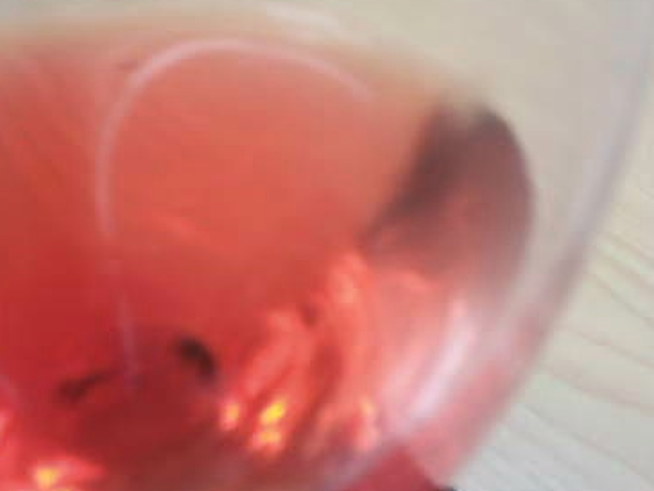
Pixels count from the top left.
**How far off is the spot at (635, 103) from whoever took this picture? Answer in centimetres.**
34.5

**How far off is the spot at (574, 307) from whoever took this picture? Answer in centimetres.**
25.0

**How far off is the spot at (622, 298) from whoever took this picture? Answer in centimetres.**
25.3

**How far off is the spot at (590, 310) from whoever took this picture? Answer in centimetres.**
24.8

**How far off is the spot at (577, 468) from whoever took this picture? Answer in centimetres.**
20.5

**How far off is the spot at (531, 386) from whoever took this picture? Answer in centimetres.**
22.6

